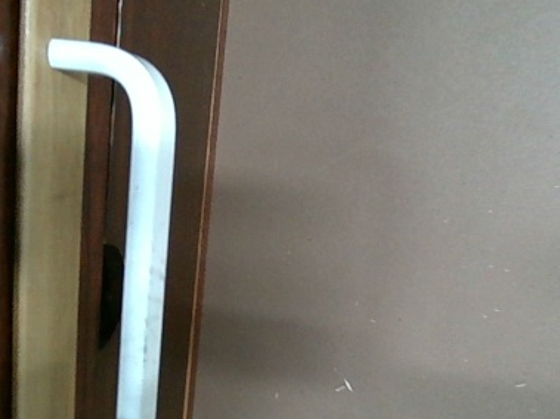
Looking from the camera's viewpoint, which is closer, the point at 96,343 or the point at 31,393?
the point at 31,393

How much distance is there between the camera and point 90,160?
16.9 cm

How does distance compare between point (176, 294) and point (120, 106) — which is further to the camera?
point (176, 294)

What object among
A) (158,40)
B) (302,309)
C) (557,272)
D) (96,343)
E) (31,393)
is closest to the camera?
(31,393)

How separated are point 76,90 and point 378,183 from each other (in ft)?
0.555

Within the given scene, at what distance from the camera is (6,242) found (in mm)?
141

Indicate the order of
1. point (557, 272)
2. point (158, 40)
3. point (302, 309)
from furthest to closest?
point (302, 309) → point (557, 272) → point (158, 40)

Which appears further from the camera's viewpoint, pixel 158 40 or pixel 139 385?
pixel 158 40

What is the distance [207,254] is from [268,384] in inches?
3.12

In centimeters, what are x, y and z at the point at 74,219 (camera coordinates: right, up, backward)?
(-5.9, -0.3, -16.4)

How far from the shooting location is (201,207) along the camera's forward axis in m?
0.304

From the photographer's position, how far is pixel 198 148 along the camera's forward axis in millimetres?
287

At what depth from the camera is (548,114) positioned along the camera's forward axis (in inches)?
10.60

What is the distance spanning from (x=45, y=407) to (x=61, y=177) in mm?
65

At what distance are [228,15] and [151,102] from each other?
0.548 feet

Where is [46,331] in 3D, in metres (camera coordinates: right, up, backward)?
(-0.064, -0.034, -0.156)

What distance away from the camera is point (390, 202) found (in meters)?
0.288

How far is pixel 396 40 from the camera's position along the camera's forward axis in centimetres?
28.1

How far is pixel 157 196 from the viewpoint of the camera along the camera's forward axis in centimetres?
14.9

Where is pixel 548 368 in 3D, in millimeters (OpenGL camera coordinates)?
(134, -79, -279)

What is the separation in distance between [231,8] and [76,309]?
0.614ft

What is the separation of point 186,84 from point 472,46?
0.135 metres

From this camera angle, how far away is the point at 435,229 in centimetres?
28.5
